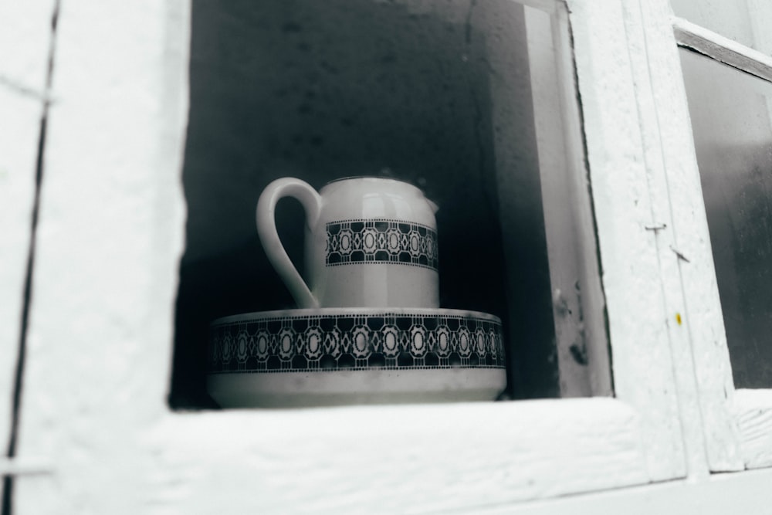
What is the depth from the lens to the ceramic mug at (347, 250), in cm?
34.4
